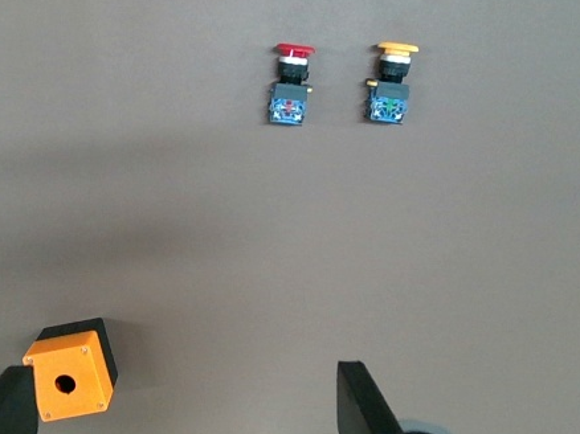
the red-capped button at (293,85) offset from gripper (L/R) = 0.085 m to the right
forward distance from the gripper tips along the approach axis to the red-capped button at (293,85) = 0.351 m
